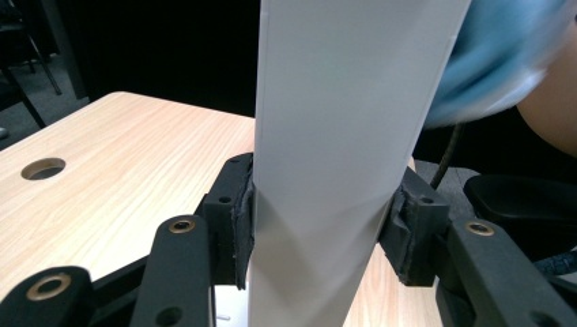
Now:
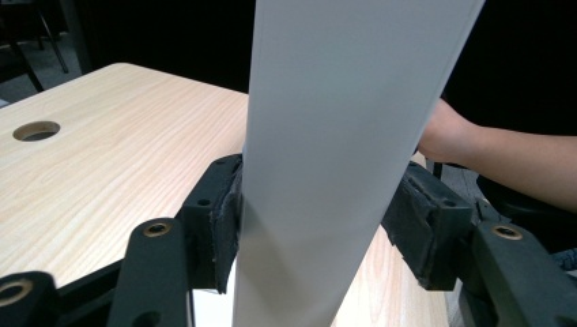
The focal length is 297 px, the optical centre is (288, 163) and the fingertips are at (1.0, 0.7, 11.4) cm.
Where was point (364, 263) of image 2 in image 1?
[363, 278]
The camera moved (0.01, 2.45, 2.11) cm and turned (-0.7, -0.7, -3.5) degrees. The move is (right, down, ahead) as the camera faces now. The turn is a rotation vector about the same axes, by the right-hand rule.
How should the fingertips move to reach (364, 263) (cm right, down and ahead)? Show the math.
Same point in image 1: (363, 278)
Lens distortion: small
Without the rotation = (363, 278) rotated by (0.7, 0.7, 3.5) degrees = (359, 279)
Parallax in y = 279 - 263 = 16 px
Pixels from centre = 279 - 163 = 116 px
Depth = (focal length * move down - pixels from centre * move ahead) / parallax = (297 * 2.45 - 116 * 2.11) / 16 = (727.65 - 244.76) / 16 = 482.89 / 16 = 30.2 cm
Right of the camera = (x - centre x) * depth / focal length = (364 - 288) * 30.2 / 297 = 7.7 cm
Down from the camera = (y - centre y) * depth / focal length = (263 - 163) * 30.2 / 297 = 10.2 cm
Offset = (right, down, depth) - fingertips = (7.7, 10.2, 30.2) - (1.0, 0.7, 11.4) = (6.7, 9.5, 18.8) cm
Between the fingers? no
